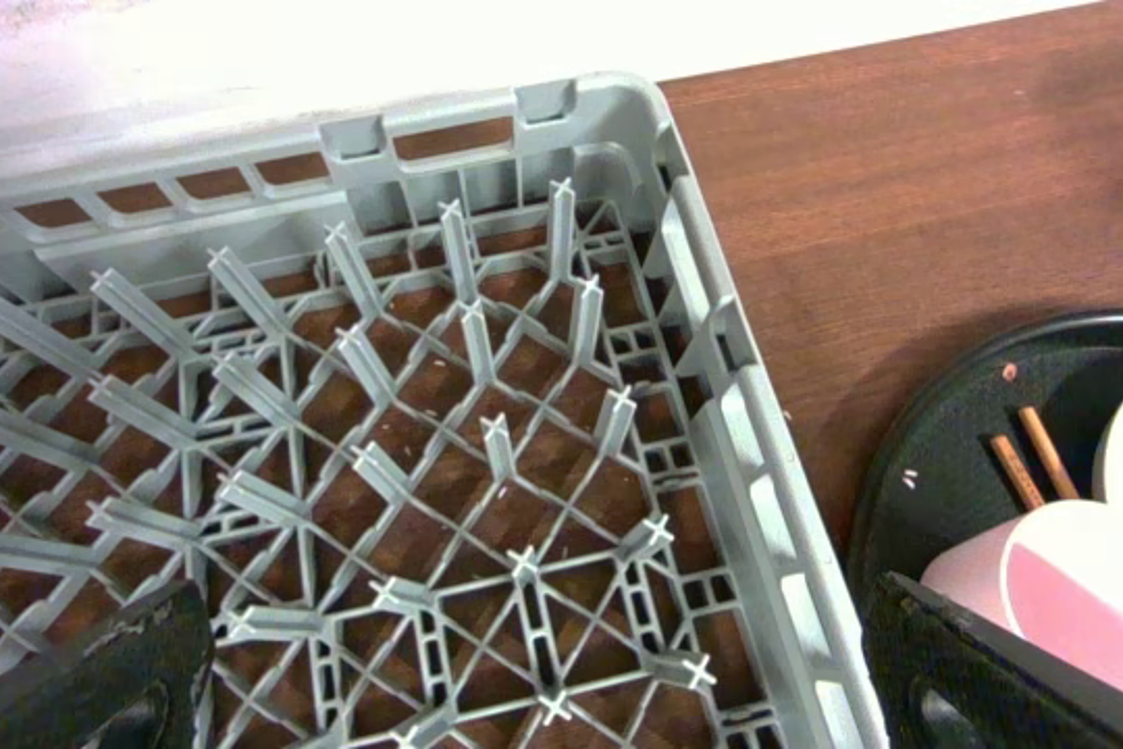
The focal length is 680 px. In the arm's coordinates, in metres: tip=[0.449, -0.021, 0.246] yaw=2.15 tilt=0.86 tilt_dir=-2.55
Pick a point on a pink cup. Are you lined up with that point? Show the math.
Pink cup: at (1074, 575)
Going straight down, the gripper lands at: (549, 648)
Gap right in the picture ≈ 0.211 m
Gap up in the picture ≈ 0.025 m
Picture right, in the arm's axes = (cos(yaw), sin(yaw)) = (cos(2.15), sin(2.15)) = (-0.547, 0.837)
Picture up, in the arm's axes = (-sin(yaw), cos(yaw)) = (-0.837, -0.547)
Move = gap right × picture right + gap up × picture up = 0.211 × (-0.547, 0.837) + 0.025 × (-0.837, -0.547) = (-0.136, 0.163) m
New position = tip + move = (0.449, -0.021) + (-0.136, 0.163) = (0.313, 0.142) m
Length of the move = √((-0.136)² + 0.163²) = 0.212 m
Lined up (within 0.02 m)? 0.212 ≥ 0.02, so no
